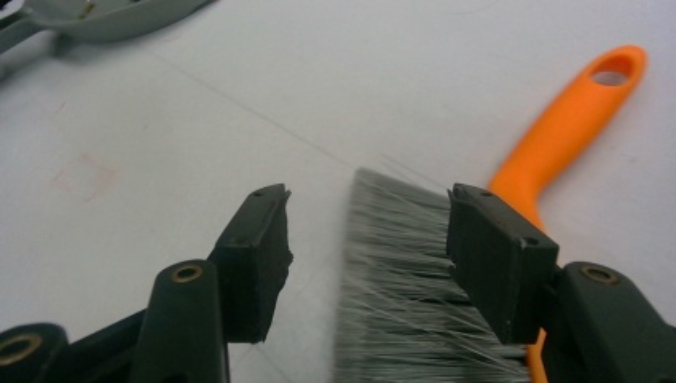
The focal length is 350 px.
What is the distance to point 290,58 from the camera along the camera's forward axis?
0.245 metres

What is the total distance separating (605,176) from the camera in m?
0.152

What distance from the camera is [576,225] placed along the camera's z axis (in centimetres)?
14.4

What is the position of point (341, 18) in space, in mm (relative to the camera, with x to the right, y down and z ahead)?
(3, -129, 258)

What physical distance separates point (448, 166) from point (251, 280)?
0.128 meters

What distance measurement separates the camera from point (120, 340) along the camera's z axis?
0.197 feet

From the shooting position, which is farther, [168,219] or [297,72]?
[297,72]

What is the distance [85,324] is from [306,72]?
18.9cm

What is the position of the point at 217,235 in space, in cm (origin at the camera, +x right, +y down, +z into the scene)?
(-6.2, 2.3, 17.9)

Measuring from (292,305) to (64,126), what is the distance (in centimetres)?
23.7

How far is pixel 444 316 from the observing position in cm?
13.6

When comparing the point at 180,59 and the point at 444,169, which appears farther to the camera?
the point at 180,59

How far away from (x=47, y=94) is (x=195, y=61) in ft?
0.447

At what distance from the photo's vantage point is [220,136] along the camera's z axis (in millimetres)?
218

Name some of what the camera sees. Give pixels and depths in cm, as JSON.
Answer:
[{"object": "grey bristles", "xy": [399, 280], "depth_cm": 14.7}]

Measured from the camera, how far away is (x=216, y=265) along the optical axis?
0.229ft

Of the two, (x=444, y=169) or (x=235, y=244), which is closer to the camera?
(x=235, y=244)

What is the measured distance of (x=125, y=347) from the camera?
0.198ft
